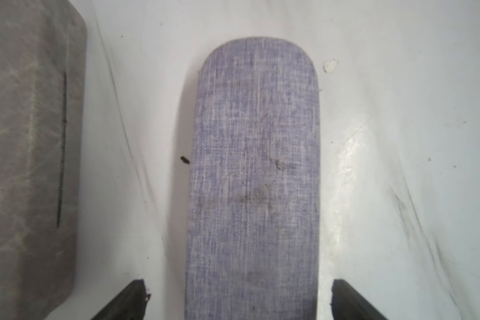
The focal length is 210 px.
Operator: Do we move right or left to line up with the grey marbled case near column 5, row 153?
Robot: Left.
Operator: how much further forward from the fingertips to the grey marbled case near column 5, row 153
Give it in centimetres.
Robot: 2.4 centimetres.
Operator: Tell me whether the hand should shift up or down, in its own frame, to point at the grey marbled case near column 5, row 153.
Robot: Up.
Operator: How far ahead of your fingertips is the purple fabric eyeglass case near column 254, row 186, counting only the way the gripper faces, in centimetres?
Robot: 1.4 centimetres.
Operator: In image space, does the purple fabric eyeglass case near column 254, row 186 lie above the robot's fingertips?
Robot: Yes.
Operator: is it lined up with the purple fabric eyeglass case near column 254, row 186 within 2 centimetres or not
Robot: No.
